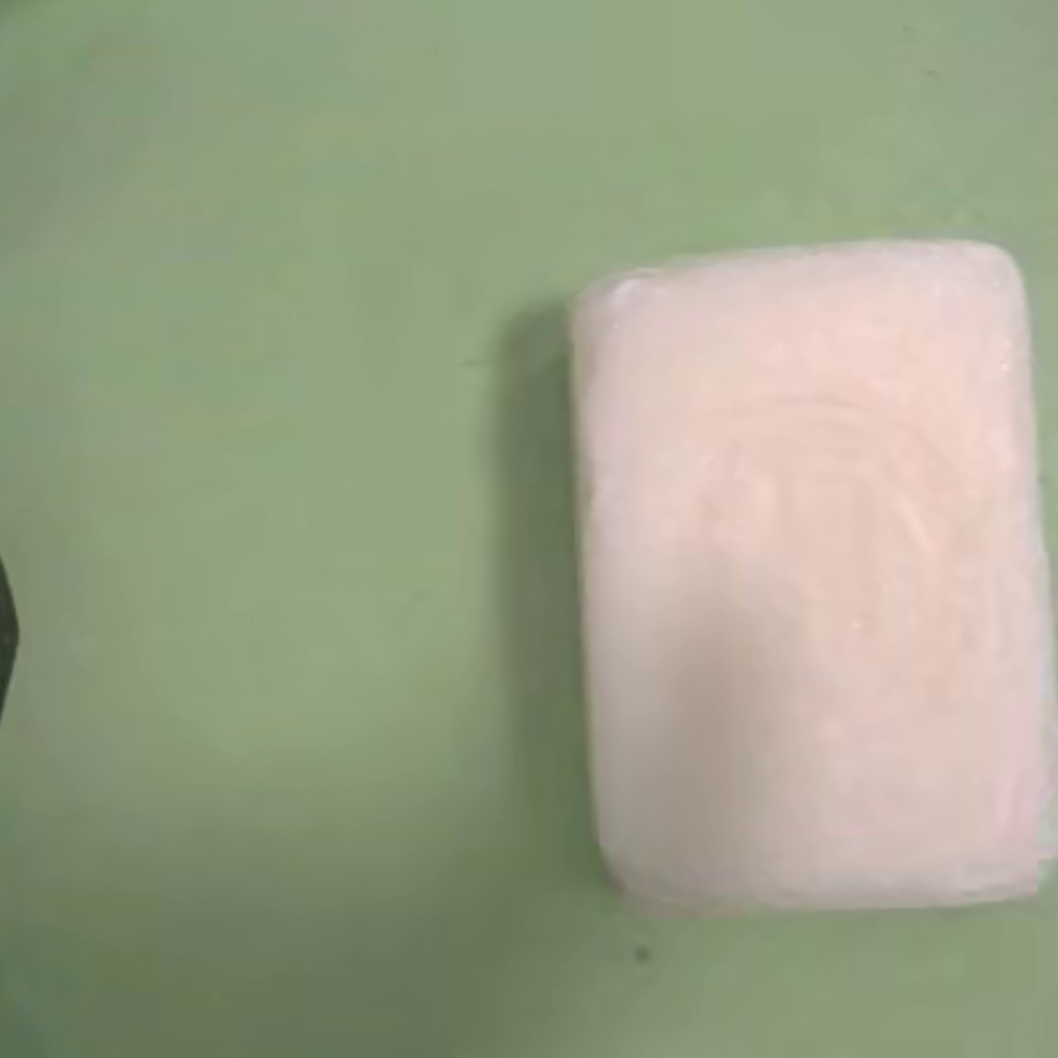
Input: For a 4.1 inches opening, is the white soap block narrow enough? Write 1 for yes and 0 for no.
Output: 1
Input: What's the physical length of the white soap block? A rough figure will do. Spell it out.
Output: Three inches.
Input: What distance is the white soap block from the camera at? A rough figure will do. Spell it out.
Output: Seven inches.
